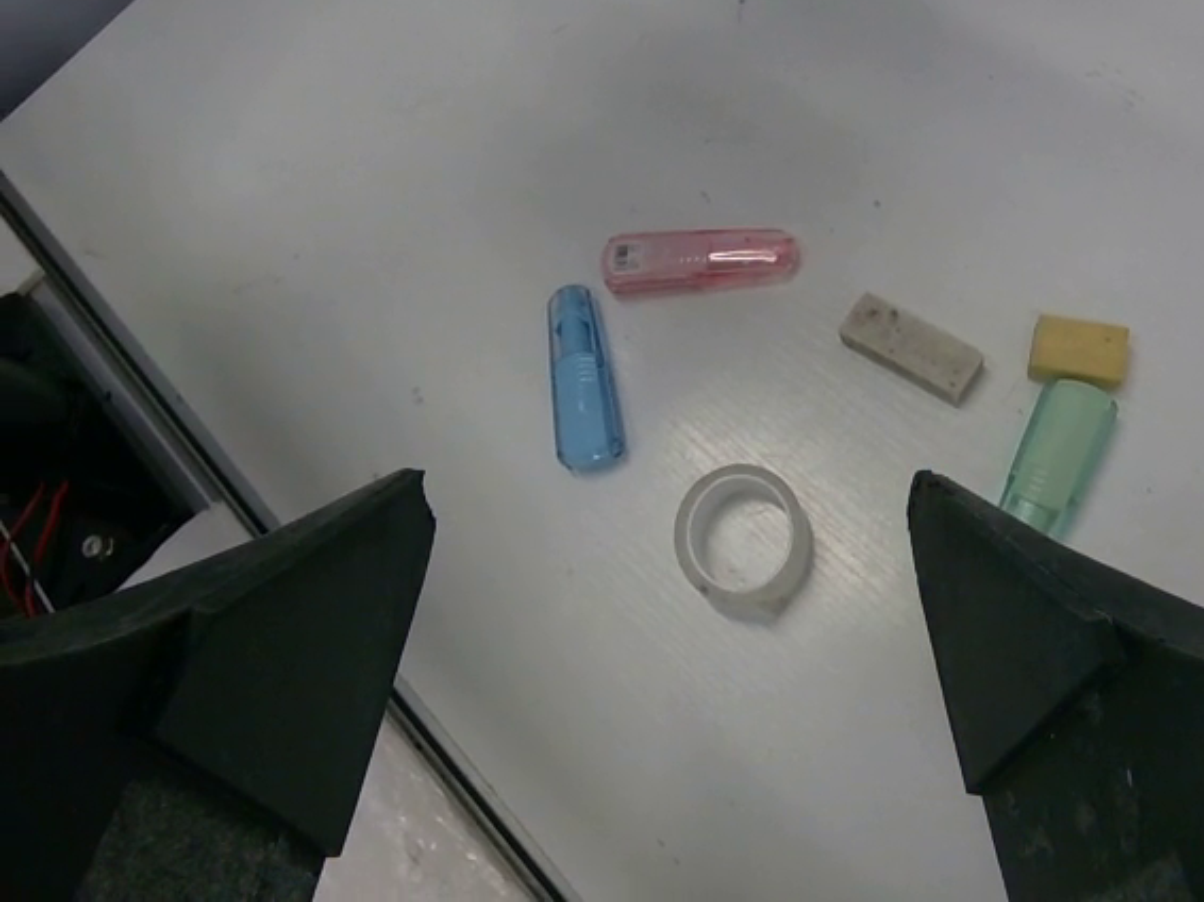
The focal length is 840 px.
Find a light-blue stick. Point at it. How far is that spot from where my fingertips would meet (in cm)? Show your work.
Where the fingertips would meet: pixel (666, 492), depth ≈ 14.9 cm
Light-blue stick: pixel (579, 377), depth ≈ 34.9 cm
Ahead = object depth - fingertip depth = 34.9 - 14.9 = 20.0 cm
Right of the fingertips ≈ -4.4 cm
Down from the fingertips ≈ -2.2 cm
Distance = √(ahead² + right² + down²) = √(20.0² + (-4.4)² + (-2.2)²) = 20.6 cm
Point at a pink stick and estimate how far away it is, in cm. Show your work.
Pixel: (703, 262)
Opposite edges: (602, 267), (799, 254)
Span in pixels = √((799 - 602)² + (267 - 254)²) = 197 px
True span ≈ 8.6 cm
Depth = focal length × true span / span in pixels = 840 × 8.6 / 197 = 36.7 cm
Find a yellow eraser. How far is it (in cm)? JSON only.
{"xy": [1079, 347], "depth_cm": 30.6}
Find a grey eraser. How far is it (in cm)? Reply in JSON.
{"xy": [913, 347], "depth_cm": 32.5}
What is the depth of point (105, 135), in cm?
50.2
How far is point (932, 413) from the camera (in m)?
0.322
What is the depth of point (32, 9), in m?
0.549
